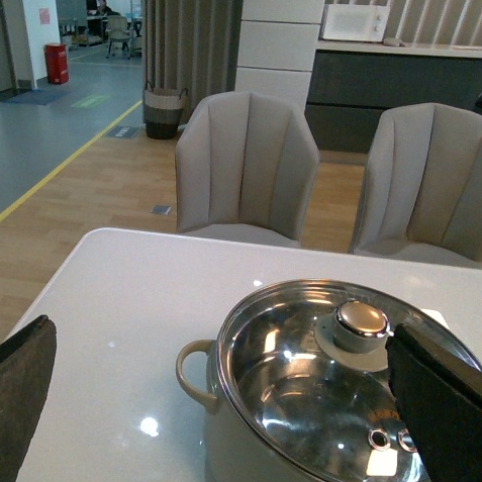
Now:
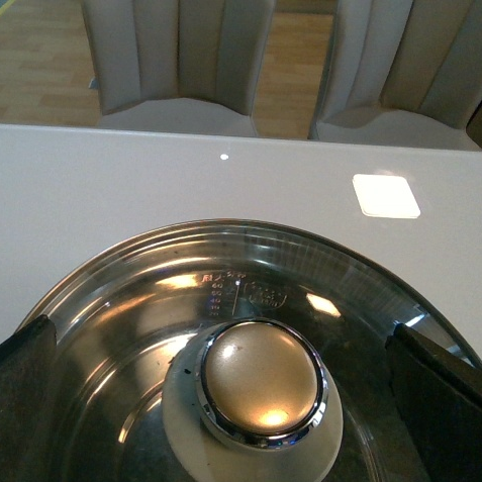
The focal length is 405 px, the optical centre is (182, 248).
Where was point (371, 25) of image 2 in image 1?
[394, 179]
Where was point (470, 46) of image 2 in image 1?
[476, 198]
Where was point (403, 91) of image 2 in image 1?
[425, 228]
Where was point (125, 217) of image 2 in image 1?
[229, 295]
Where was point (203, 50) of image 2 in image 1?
[261, 189]
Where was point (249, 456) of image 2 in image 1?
[357, 350]
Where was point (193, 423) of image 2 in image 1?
[331, 340]
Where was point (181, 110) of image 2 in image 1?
[241, 233]
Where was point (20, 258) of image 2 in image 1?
[161, 314]
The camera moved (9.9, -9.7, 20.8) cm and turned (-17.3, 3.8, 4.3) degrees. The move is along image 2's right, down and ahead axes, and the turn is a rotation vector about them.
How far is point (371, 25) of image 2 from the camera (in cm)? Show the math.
Match in image 1: (394, 179)
Lens distortion: small
Without the rotation = (394, 179) rotated by (17.3, -3.8, -4.3) degrees = (371, 30)
Parallax in y = 30 − 25 = 5 px, too small to triangulate
Depth ≈ 98.2 cm
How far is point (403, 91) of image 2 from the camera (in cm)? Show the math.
Match in image 1: (425, 228)
Lens distortion: small
Without the rotation = (425, 228) rotated by (17.3, -3.8, -4.3) degrees = (398, 85)
Parallax in y = 85 − 91 = -6 px, too small to triangulate
Depth ≈ 112.0 cm
